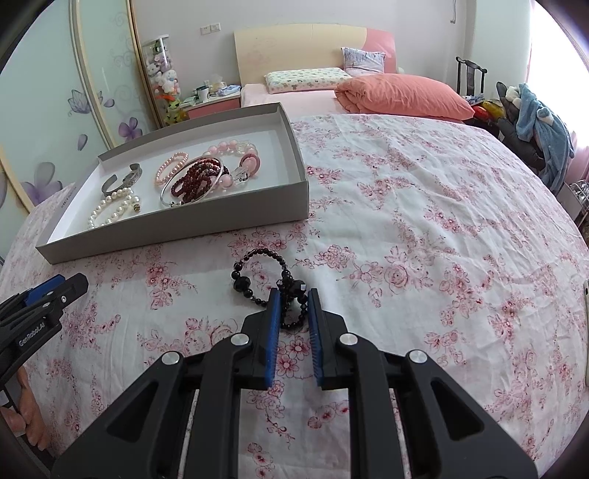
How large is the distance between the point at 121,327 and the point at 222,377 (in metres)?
0.122

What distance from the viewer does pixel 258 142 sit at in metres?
0.260

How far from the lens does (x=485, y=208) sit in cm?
17.1

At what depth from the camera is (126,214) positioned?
0.197 metres

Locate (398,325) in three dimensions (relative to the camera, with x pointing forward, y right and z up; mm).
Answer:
(114, 60, -50)

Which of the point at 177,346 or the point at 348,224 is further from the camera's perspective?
the point at 348,224

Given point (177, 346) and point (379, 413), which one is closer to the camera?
point (379, 413)

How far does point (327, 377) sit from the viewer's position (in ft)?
0.203

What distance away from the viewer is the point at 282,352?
0.366 feet

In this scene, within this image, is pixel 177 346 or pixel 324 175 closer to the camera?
pixel 177 346

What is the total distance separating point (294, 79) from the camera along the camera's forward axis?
1.374 meters

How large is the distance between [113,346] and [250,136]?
10.87 inches

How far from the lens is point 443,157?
232mm

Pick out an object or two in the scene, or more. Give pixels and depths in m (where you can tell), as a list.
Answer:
- pink floral cloth [423, 239]: 0.153 m
- black bead bracelet [270, 279]

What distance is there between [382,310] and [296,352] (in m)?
0.055

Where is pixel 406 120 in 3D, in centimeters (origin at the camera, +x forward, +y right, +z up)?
(31.1, 19.0, 20.0)

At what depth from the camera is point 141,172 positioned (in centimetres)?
24.7

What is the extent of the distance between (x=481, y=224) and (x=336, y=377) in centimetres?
19.5
